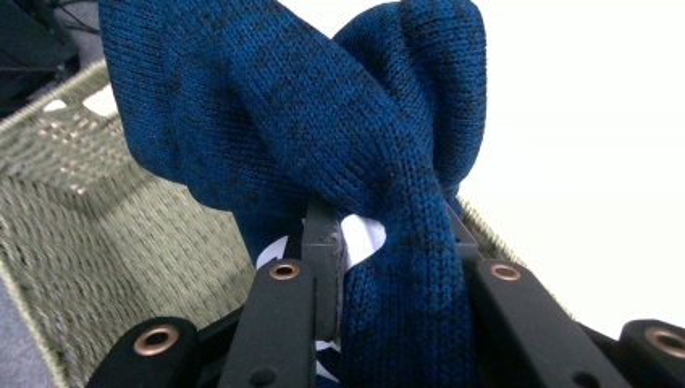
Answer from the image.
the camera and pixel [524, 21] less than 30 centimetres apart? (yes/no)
no
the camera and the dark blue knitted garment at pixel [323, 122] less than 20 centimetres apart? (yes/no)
yes
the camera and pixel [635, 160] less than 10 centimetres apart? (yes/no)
no
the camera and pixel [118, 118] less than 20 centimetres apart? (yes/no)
no
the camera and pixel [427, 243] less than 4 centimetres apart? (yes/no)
no
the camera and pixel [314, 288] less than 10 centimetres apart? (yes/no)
yes
